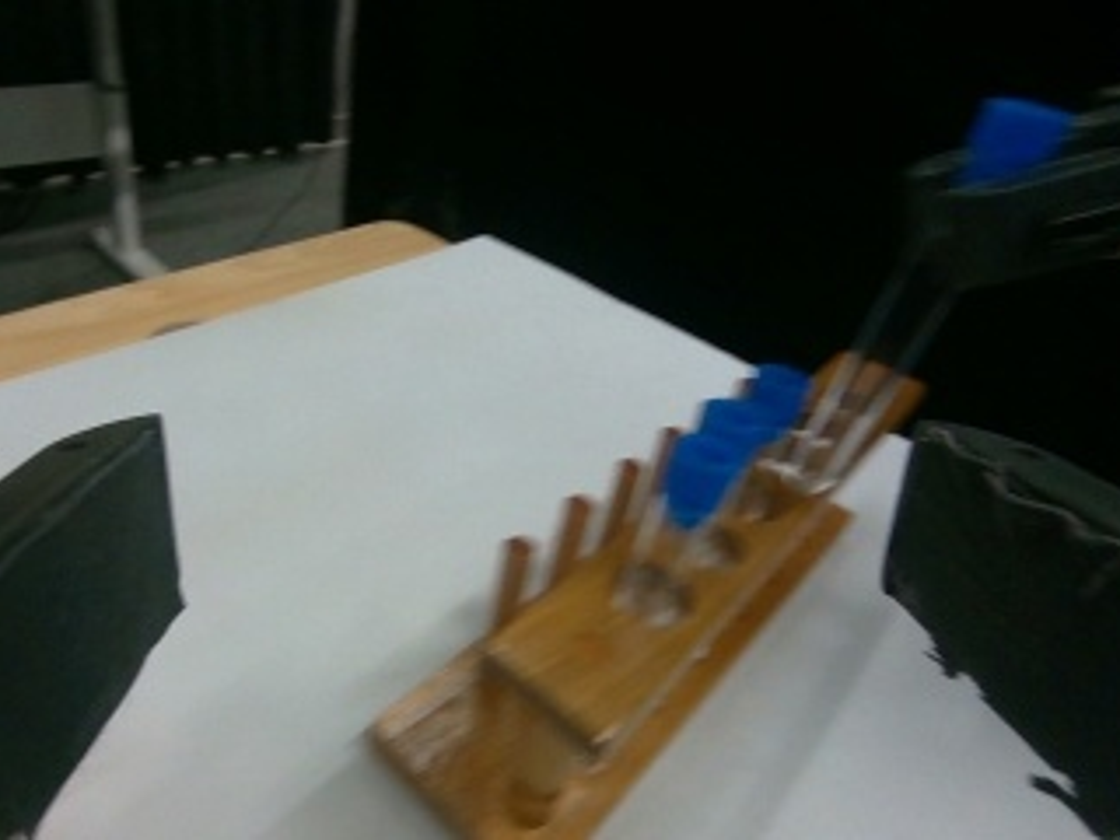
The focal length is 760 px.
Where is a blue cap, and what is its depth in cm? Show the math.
Position in the image: (1016, 131)
Edge pixels: (967, 137), (1053, 154)
Size in pixels = √((1053 − 967)² + (154 − 137)²) = 88 px
Physical size ≈ 2.0 cm
Distance from the camera = focal length × physical size / size in pixels = 760 × 2.0 / 88 = 17.3 cm
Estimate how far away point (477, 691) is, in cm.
24.3
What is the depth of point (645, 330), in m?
0.51
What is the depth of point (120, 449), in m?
0.08
